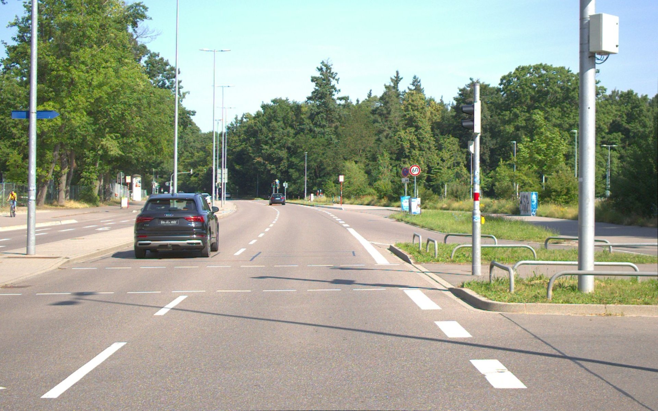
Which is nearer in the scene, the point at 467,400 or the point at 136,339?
the point at 467,400

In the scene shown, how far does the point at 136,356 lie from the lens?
35.2 feet

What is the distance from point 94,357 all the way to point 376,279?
33.1ft

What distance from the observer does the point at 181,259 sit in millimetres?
27212

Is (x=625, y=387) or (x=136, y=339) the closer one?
(x=625, y=387)

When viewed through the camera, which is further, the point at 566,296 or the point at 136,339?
the point at 566,296

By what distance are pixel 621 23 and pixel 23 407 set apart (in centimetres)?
1039

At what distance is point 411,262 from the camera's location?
83.7 feet

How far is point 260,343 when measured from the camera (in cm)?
1165

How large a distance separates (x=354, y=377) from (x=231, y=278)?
11.9 metres

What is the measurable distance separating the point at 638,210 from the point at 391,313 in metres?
42.5

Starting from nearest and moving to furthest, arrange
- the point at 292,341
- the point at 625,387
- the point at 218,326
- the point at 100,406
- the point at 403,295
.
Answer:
1. the point at 100,406
2. the point at 625,387
3. the point at 292,341
4. the point at 218,326
5. the point at 403,295

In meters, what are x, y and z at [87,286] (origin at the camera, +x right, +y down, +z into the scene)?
(-4.00, 1.41, 19.63)

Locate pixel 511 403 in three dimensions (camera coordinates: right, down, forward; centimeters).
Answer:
(133, 144, 844)

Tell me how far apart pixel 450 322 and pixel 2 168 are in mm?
47579

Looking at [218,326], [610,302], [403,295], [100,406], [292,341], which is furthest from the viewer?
[403,295]

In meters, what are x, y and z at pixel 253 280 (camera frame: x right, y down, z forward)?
(-1.28, 1.37, 20.49)

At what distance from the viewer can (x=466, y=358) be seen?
1052 cm

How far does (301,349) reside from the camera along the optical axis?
11283mm

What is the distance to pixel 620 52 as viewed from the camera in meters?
15.8

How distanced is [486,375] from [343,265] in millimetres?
15028

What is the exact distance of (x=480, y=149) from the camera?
21.3 m

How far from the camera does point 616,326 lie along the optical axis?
13.3 meters
